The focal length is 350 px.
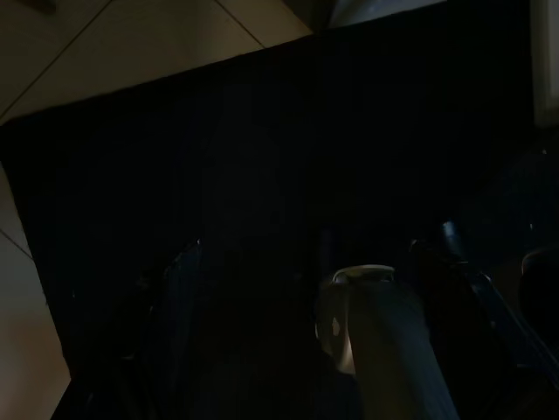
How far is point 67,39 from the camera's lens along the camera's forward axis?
0.578 metres

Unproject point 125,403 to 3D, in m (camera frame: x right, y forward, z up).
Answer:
(-0.029, 0.065, -0.036)

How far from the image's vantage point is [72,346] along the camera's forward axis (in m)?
0.619

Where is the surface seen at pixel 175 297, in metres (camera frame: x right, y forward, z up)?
(-0.025, 0.084, -0.021)

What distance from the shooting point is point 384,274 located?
0.325 metres

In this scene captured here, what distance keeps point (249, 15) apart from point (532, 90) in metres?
0.506

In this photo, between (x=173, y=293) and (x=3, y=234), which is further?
(x=3, y=234)

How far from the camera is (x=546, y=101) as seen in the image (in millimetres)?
595

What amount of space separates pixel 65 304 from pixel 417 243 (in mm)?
675

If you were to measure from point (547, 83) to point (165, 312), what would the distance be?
748 millimetres

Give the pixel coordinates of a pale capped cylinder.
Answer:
(375, 349)

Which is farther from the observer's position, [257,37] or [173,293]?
[257,37]

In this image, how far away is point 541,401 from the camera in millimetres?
62

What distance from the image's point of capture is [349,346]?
26.5cm

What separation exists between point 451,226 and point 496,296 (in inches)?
23.46

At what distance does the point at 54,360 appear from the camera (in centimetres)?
62.0

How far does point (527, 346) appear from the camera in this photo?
6.6 centimetres

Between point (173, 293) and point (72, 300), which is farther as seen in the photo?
point (72, 300)
